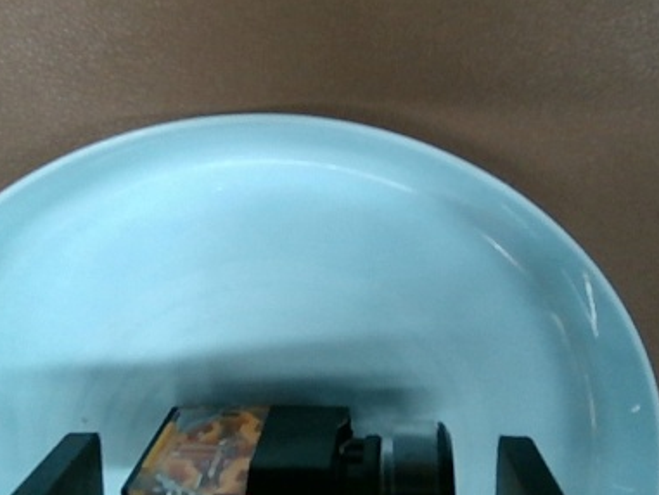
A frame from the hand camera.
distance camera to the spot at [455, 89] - 0.15 m
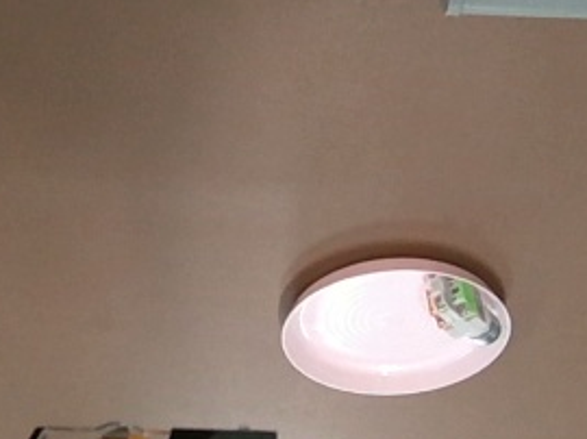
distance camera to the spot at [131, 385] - 0.78 m
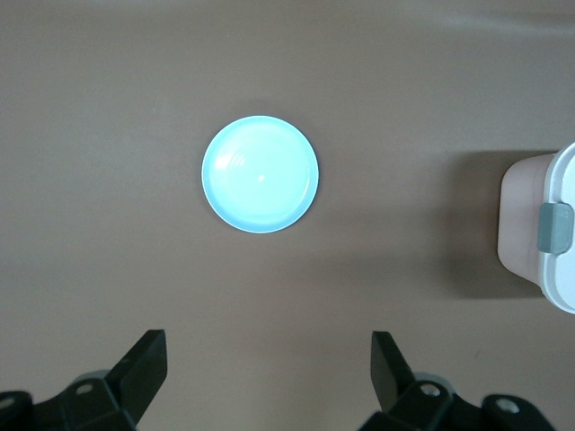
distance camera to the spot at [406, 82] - 0.57 m
